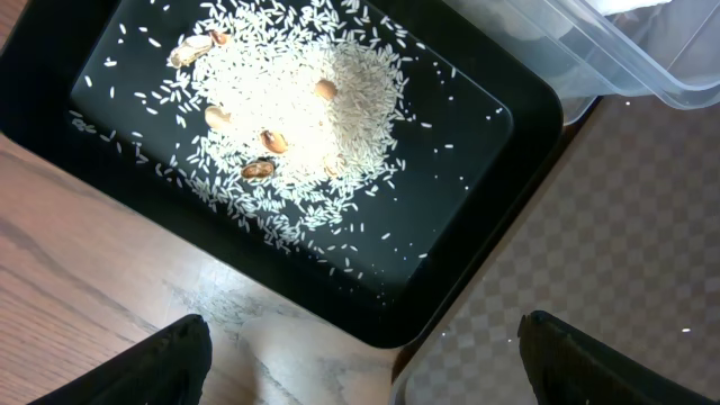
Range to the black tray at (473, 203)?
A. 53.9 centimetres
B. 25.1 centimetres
B
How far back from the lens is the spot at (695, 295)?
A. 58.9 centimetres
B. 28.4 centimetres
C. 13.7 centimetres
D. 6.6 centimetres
B
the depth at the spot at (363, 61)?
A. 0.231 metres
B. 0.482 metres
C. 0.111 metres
A
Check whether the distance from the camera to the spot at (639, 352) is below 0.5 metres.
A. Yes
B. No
A
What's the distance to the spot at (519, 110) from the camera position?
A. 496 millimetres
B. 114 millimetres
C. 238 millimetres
C
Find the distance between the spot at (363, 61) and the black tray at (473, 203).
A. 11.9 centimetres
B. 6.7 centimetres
A
